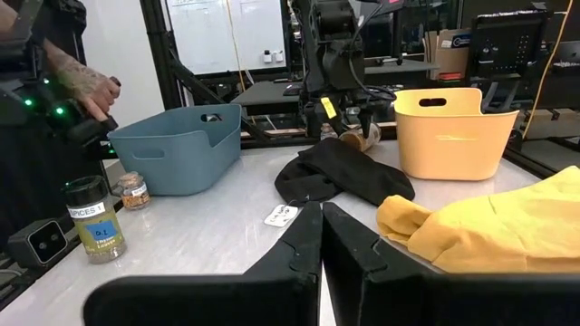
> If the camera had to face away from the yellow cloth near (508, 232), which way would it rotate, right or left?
Left
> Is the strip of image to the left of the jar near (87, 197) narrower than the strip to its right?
Yes
